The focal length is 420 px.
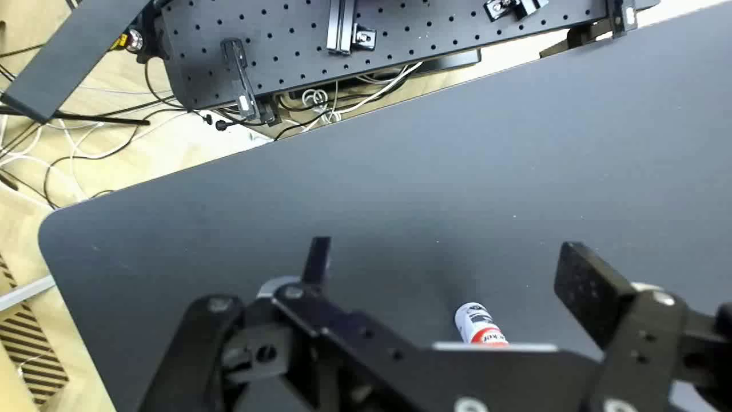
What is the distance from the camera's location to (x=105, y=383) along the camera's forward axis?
2.179 feet

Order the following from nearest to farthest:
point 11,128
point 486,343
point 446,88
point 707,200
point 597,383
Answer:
point 597,383 → point 486,343 → point 446,88 → point 707,200 → point 11,128

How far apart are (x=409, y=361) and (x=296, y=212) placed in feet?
1.800

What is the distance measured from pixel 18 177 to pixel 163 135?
1.569ft

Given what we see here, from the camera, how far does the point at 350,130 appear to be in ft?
1.964

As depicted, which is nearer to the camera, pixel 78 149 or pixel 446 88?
pixel 446 88

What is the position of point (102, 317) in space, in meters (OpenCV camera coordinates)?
(-0.408, 0.167, 0.644)

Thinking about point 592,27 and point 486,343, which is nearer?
point 486,343

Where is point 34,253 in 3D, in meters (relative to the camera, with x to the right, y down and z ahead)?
(-1.079, 0.147, 1.357)

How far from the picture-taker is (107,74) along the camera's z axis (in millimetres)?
1264

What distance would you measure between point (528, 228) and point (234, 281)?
45.2 cm

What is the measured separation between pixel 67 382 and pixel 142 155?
0.828 meters

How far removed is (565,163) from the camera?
0.615 m

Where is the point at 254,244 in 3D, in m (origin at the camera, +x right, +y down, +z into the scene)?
(-0.171, 0.055, 0.628)

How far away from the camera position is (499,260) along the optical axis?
643mm

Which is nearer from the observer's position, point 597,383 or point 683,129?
point 597,383

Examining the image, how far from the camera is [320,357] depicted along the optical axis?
0.316ft

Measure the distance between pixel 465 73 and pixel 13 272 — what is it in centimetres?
155.1

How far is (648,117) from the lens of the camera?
604 millimetres

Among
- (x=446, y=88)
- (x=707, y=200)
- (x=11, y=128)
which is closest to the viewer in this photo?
(x=446, y=88)

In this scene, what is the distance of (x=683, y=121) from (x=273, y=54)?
23.89 inches

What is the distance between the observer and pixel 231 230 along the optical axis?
2.043 feet

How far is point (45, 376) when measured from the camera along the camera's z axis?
4.398 ft
